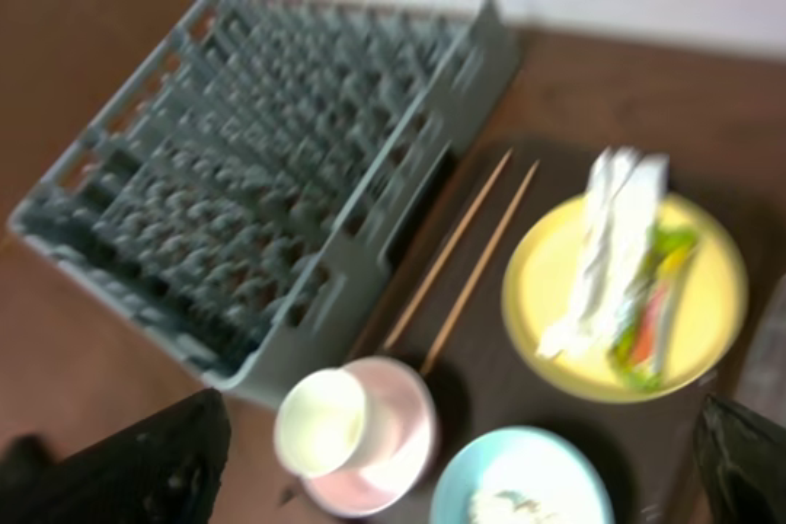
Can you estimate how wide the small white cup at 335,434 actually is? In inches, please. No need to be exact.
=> Just about 3 inches.
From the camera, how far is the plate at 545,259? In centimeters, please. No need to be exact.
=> About 44 centimeters from the camera.
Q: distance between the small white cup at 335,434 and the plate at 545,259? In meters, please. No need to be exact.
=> I'd say 0.24 meters.
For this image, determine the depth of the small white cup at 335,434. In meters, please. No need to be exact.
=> Maybe 0.38 meters.
